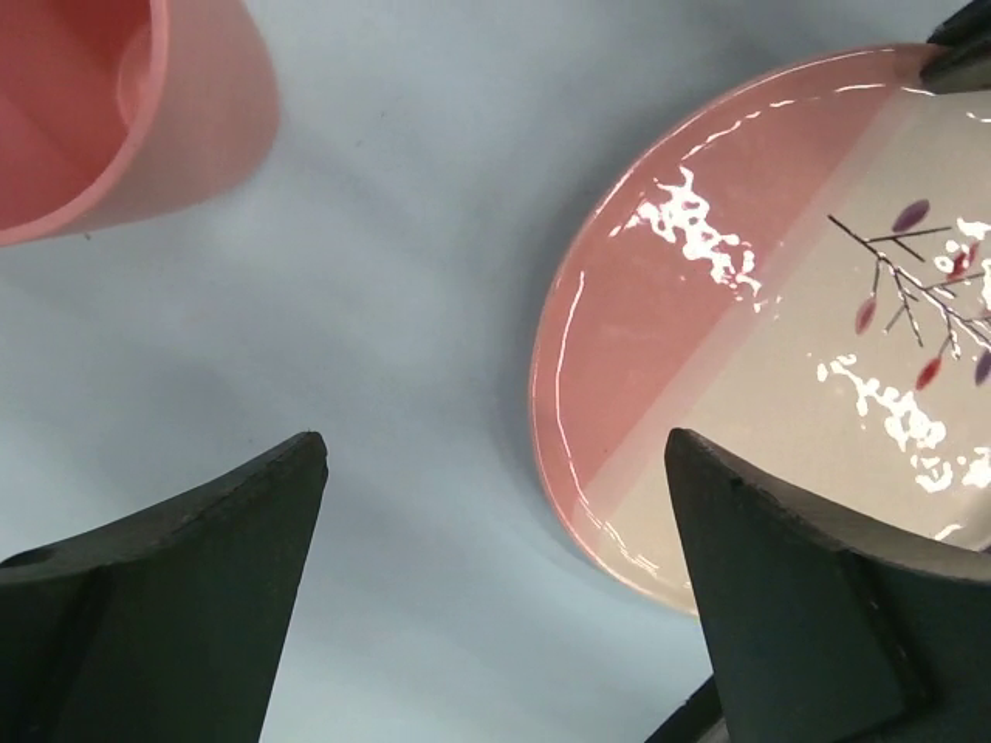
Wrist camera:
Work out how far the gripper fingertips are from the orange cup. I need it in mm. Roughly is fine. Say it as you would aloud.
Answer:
Ninety-four millimetres.
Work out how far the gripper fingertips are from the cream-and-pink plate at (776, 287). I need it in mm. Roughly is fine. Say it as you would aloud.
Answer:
One hundred eighteen millimetres.
